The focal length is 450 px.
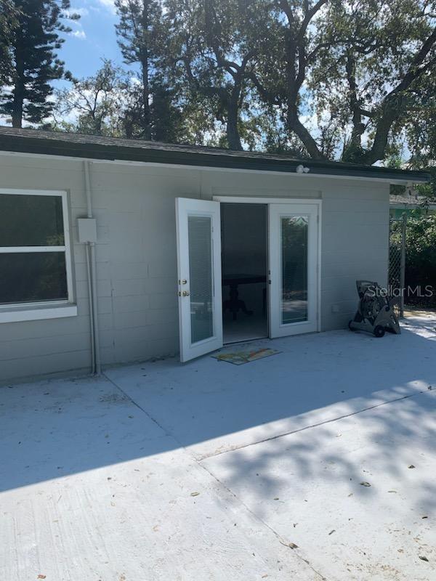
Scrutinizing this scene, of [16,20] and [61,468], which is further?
[16,20]

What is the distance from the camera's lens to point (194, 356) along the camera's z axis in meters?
5.68

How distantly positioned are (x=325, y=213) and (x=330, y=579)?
574 centimetres

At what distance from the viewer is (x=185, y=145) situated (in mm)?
7984

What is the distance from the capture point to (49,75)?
19.5 metres

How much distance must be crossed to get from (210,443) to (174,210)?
3.28 meters

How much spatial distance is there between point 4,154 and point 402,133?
43.4 feet

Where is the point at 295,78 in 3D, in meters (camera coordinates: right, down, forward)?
(2.77, -7.57, 16.05)

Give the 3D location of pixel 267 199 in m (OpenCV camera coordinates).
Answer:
(0.72, -1.32, 6.48)

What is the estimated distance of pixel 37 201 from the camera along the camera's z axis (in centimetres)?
497

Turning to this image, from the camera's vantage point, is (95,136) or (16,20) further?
(16,20)

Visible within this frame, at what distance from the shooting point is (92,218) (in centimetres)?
511

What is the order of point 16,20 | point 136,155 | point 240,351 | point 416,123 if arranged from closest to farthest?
point 136,155 → point 240,351 → point 416,123 → point 16,20

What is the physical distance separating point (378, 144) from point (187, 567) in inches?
580

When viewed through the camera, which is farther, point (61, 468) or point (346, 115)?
point (346, 115)

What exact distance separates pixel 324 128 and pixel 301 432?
16.8m

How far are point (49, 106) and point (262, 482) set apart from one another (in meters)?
21.1

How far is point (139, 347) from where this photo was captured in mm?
5668

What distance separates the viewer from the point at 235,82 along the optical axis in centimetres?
1761

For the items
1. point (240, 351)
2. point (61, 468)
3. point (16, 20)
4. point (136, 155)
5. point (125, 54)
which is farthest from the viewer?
point (125, 54)

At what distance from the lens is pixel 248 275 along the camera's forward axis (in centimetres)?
939

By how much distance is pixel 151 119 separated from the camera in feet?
67.9

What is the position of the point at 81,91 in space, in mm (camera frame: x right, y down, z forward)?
(-7258, -10586, 23922)
